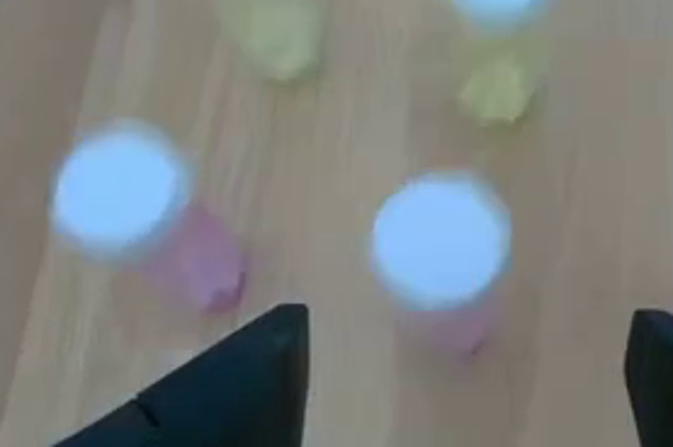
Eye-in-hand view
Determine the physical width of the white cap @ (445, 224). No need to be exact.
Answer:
About 3 cm.
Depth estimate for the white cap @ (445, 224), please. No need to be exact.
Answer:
Around 16 cm.
